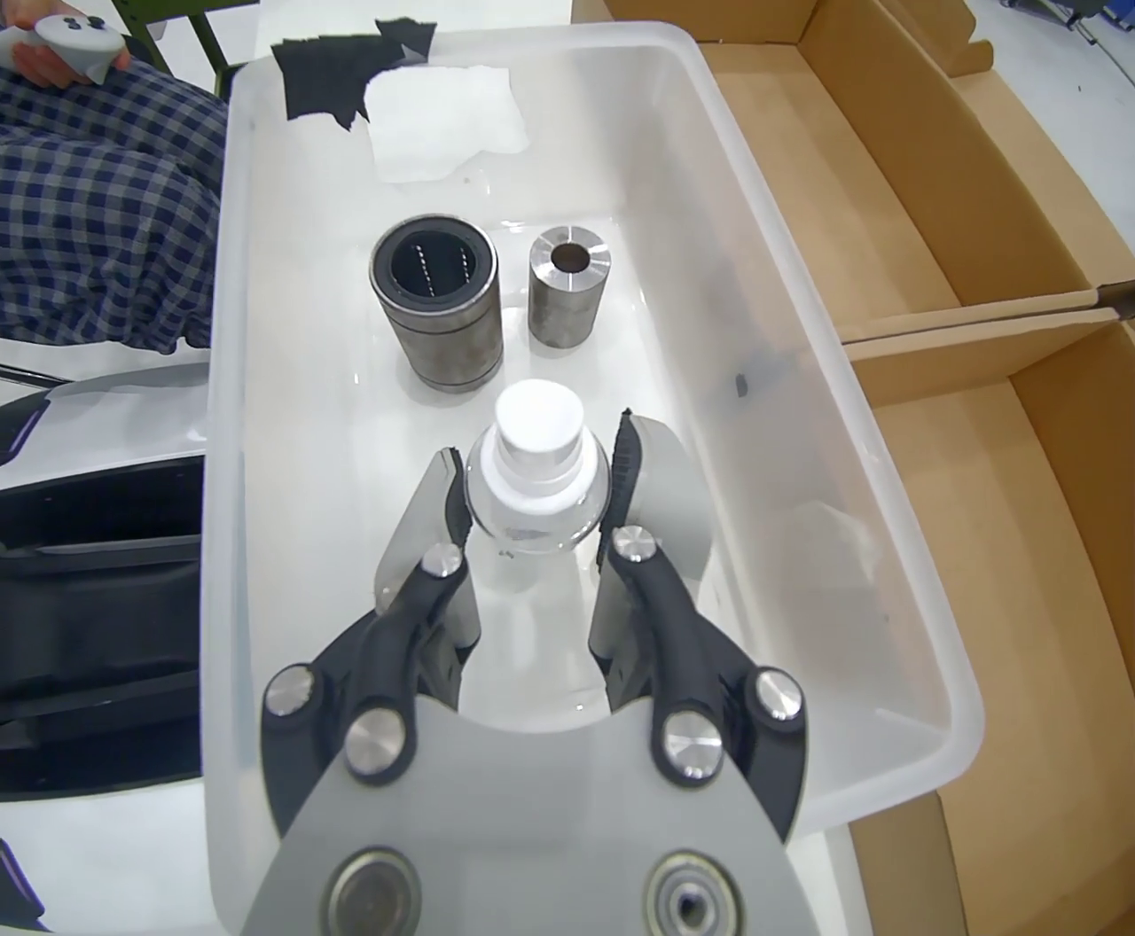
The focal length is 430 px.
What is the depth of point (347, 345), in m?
0.232
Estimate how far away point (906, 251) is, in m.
0.270
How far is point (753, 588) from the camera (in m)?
0.197
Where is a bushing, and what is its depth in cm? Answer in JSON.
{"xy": [567, 288], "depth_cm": 19.1}
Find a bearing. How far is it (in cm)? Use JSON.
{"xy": [439, 301], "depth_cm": 16.3}
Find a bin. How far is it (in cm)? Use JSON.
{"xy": [798, 266], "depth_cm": 14.2}
